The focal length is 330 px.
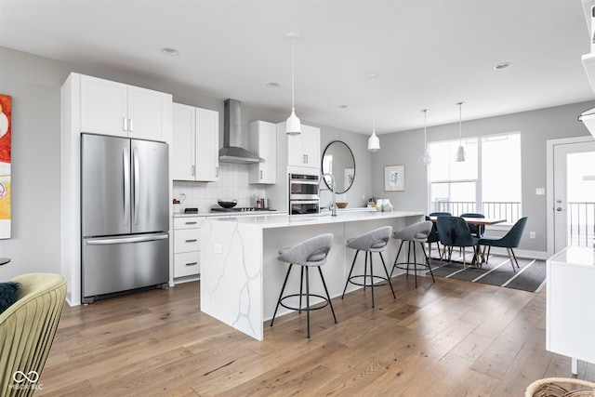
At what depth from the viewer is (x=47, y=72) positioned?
141 inches

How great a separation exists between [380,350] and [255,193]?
3.74m

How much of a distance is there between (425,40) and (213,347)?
3.33m

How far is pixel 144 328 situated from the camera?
2.72 metres

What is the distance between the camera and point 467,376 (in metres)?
1.98

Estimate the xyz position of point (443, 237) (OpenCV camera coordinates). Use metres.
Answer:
(2.26, 0.60, 5.10)

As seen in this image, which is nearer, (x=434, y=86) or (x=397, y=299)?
(x=397, y=299)

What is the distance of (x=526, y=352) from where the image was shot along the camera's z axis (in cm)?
229

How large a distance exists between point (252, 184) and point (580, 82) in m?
4.88

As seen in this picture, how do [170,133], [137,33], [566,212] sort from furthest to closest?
1. [566,212]
2. [170,133]
3. [137,33]

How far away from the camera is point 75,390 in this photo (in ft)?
6.03

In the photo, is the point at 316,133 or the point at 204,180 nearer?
the point at 204,180

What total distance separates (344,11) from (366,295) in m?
2.77

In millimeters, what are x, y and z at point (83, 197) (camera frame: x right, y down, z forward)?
(-2166, -9, 3338)

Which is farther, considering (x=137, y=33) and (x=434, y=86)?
(x=434, y=86)

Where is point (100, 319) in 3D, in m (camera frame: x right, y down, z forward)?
(-1.75, 1.07, 2.94)

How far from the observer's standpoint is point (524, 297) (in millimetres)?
3551

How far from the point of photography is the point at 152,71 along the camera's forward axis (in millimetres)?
3947

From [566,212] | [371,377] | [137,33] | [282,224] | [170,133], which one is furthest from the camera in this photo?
[566,212]

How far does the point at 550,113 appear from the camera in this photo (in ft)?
18.6

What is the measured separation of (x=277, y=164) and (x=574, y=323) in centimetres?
435

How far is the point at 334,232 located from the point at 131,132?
99.1 inches

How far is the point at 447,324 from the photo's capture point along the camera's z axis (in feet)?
9.20
